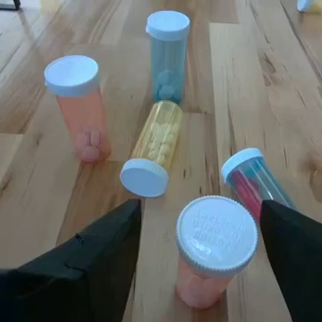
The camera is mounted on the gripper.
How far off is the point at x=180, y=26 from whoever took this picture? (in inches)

6.8 in

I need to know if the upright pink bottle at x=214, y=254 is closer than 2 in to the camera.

No

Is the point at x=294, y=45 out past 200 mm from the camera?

Yes

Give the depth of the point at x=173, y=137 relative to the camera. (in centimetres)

18.2 cm

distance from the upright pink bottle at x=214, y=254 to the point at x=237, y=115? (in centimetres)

14.6 cm

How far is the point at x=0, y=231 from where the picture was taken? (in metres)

0.158 m

